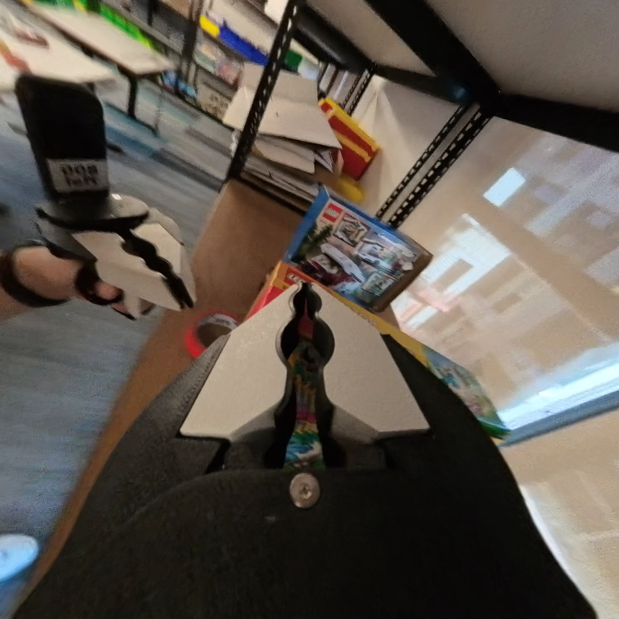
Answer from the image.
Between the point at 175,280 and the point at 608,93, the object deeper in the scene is the point at 608,93.
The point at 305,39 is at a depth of 2527 mm.
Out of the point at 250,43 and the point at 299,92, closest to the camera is the point at 299,92.
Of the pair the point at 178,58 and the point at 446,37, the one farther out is the point at 178,58.
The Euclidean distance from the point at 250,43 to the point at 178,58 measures 1320 mm.
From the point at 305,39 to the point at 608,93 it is 3112 mm.
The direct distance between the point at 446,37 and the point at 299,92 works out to 704 mm.
